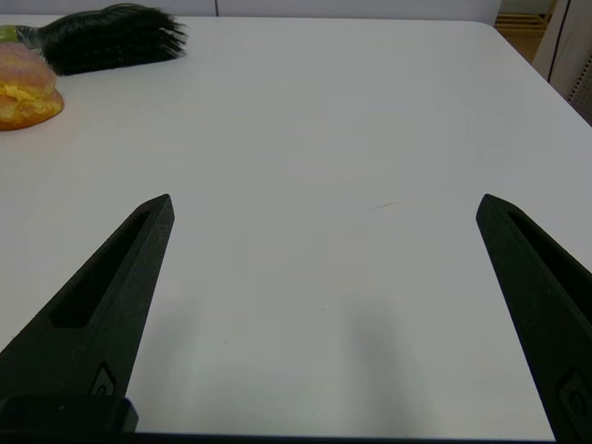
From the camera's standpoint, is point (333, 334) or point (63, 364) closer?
point (63, 364)

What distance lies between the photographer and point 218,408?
0.172 m

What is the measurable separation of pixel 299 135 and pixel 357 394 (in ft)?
0.727

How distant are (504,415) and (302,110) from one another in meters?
0.288

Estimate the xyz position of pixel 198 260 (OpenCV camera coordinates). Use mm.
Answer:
(-58, 23, 234)

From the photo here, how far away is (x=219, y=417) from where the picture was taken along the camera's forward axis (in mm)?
169

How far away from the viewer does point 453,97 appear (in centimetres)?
39.6

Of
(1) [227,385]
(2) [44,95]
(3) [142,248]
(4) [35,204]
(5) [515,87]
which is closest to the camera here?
(3) [142,248]

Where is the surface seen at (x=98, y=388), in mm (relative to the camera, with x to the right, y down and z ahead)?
(-39, 33, 78)

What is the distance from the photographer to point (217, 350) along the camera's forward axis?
0.192m

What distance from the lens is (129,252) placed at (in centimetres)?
10.1

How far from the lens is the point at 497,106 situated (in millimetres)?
384

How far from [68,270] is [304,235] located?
0.140m

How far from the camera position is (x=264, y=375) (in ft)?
0.601

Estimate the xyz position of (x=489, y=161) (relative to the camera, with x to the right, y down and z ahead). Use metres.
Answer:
(0.151, -0.048, 0.315)

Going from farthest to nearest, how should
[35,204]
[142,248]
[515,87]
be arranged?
[515,87], [35,204], [142,248]

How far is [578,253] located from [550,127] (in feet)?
0.526

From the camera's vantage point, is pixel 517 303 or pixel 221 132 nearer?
pixel 517 303

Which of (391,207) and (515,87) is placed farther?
(515,87)

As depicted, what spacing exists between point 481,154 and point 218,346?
0.834ft

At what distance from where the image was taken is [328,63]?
458 mm

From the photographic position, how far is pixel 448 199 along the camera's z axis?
0.914 feet

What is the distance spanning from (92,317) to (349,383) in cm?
13.1
